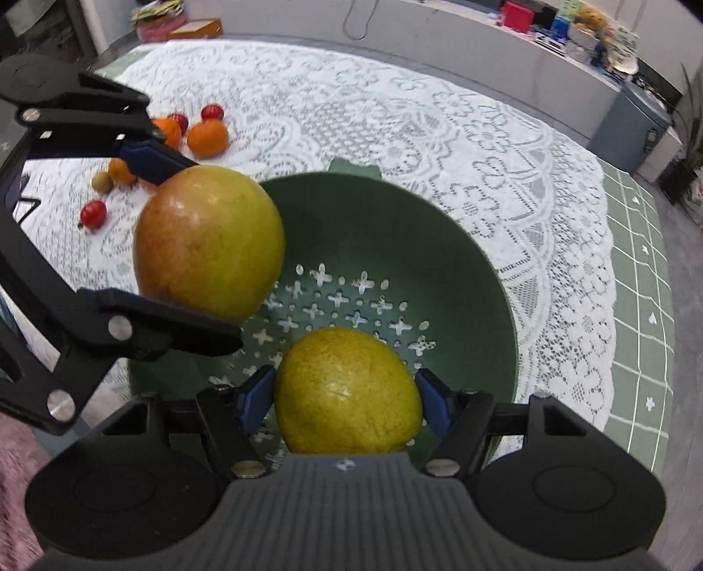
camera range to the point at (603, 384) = 22 cm.
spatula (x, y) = No spatula in view.
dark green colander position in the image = (483, 272)
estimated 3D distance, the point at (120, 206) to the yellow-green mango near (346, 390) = 32 cm.
